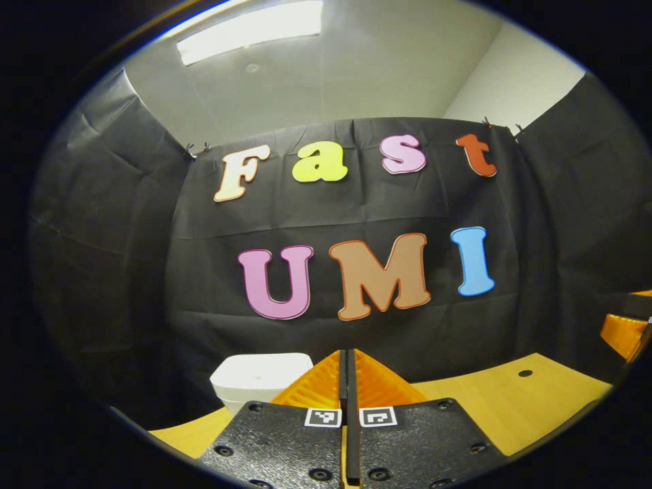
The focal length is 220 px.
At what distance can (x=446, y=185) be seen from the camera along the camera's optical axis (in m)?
0.656

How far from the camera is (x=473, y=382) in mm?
434

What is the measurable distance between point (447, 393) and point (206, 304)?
37.99 inches

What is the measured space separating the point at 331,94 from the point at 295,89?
367mm

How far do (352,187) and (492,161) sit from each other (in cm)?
59.4

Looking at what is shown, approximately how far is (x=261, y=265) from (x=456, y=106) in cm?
221.2

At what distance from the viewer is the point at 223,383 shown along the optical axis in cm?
27.7

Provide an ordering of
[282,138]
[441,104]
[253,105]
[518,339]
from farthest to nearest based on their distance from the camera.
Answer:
1. [253,105]
2. [441,104]
3. [282,138]
4. [518,339]

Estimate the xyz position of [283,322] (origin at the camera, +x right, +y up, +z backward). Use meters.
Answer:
(-0.159, -0.316, -0.719)

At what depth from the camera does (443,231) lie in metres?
0.651

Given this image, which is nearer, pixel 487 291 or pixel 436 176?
pixel 487 291

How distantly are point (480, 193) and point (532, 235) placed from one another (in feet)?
0.870

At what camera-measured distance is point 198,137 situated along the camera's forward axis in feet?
6.724

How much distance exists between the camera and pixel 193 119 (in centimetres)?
171.2

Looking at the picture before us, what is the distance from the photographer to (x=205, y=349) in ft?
2.349

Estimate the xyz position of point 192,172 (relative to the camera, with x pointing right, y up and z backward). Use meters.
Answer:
(-0.752, 0.445, -0.962)

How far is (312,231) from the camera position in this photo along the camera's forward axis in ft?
2.425

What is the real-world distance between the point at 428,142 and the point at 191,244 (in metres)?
1.134

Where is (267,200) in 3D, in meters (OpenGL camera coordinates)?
(-0.235, 0.196, -0.814)

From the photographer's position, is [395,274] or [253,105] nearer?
[395,274]

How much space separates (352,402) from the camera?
0.075 m

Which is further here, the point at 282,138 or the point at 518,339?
the point at 282,138

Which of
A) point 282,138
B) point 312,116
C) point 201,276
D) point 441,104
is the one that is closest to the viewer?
point 201,276
